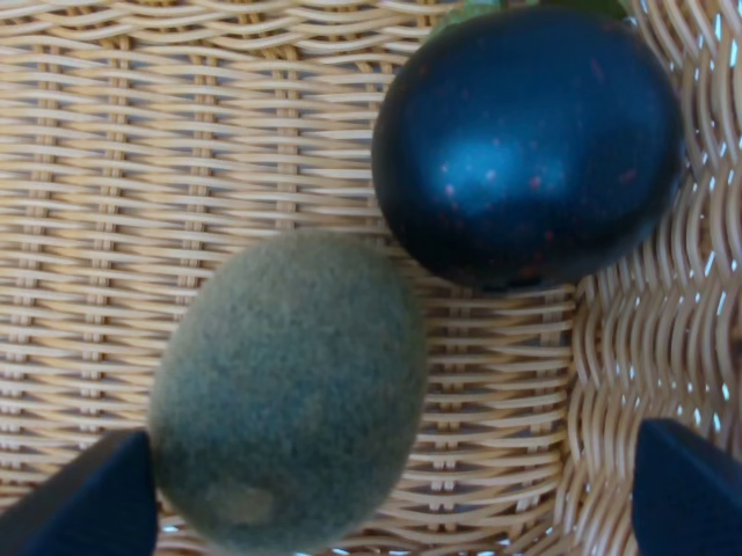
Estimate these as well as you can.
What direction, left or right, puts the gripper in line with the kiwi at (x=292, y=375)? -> Left.
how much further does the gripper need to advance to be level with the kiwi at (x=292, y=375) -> 5 millimetres.
